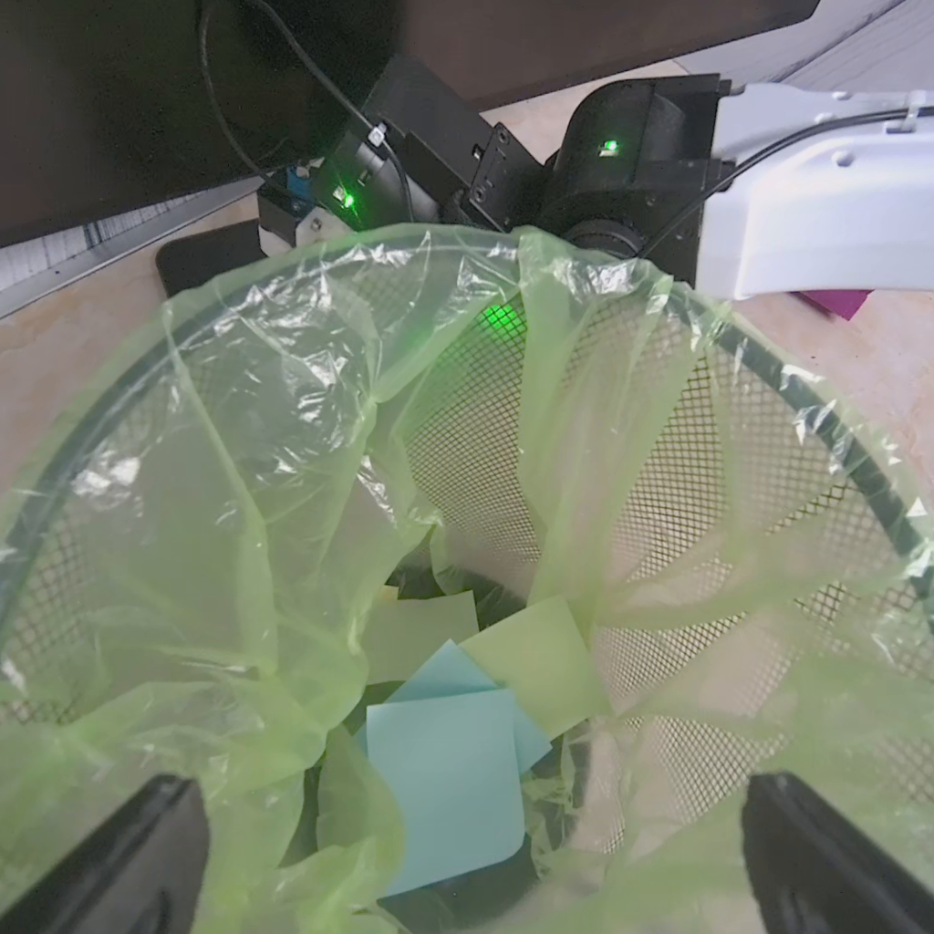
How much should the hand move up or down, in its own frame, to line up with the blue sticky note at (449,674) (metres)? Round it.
Down: 0.14 m.
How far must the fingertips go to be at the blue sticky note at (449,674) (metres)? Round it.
0.20 m.
